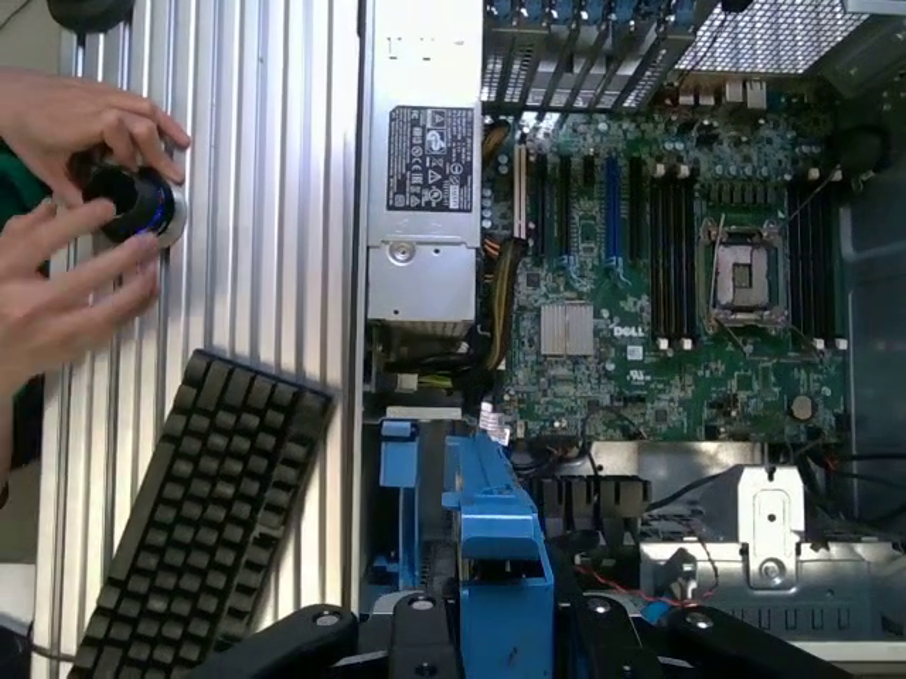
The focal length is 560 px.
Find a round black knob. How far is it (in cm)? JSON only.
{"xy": [136, 205], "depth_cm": 43.9}
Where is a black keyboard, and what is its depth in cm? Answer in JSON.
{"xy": [198, 509], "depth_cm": 44.0}
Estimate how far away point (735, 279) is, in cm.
48.1
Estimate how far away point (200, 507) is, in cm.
44.0
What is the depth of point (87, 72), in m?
0.495
